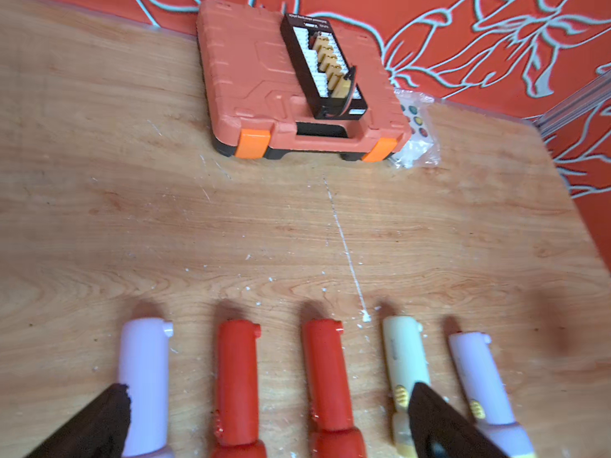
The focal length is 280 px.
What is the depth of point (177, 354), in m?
0.250
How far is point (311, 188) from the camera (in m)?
0.362
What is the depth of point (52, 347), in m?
0.224
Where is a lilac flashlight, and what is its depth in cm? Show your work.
Location: (481, 382)
Edges: (470, 409), (507, 394)
Span in pixels = sqrt((507 - 470)^2 + (409 - 394)^2) = 40 px
Actual span: about 4.3 cm
Depth = focal length * actual span / span in pixels = 280 * 4.3 / 40 = 30.1 cm
